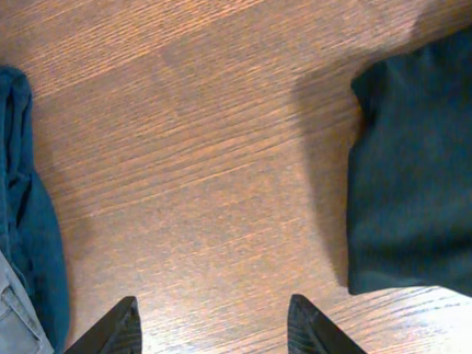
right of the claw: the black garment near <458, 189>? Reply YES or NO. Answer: YES
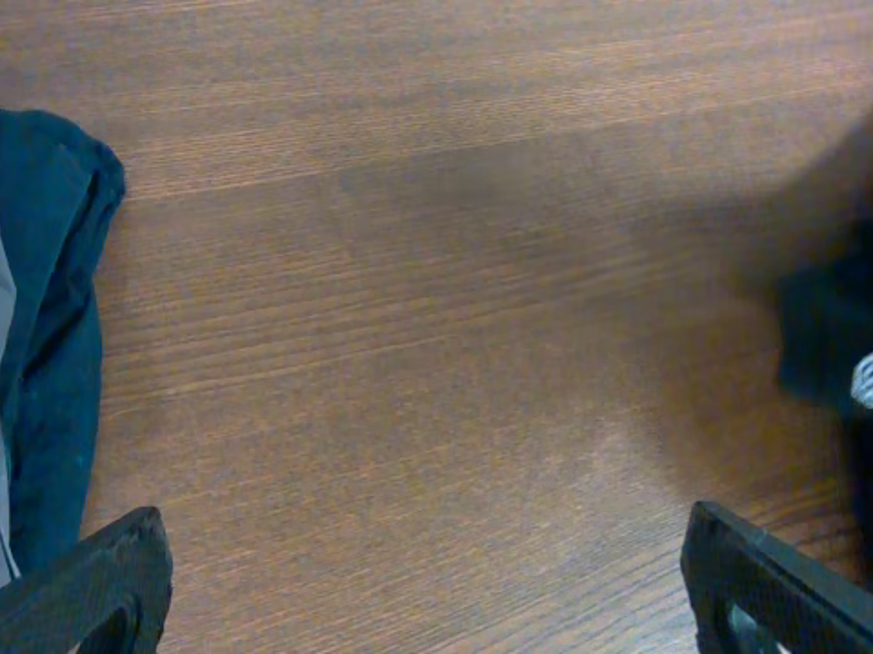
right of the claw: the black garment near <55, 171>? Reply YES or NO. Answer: NO
